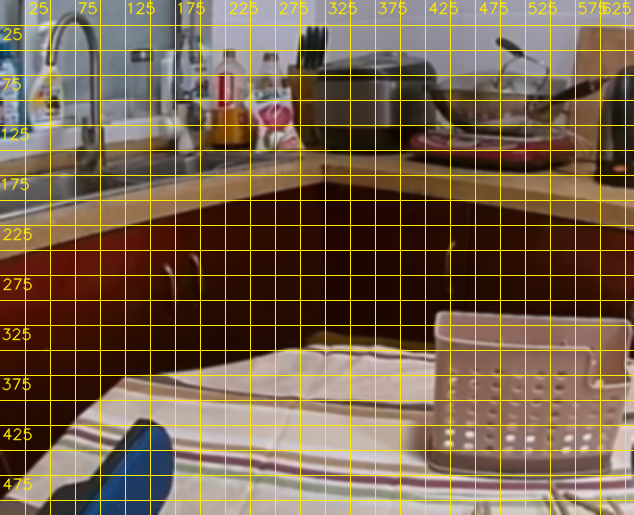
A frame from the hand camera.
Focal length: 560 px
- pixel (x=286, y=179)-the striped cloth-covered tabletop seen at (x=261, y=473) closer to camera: The striped cloth-covered tabletop seen at (x=261, y=473)
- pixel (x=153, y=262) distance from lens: 91.7 cm
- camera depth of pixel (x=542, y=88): 104.7 cm
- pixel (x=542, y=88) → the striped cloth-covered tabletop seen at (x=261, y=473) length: 93.2 cm
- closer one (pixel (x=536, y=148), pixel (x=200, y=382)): Pixel (x=200, y=382)
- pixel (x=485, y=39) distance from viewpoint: 143.6 cm
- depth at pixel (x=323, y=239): 123.9 cm
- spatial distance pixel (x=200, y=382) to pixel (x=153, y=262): 28.9 cm
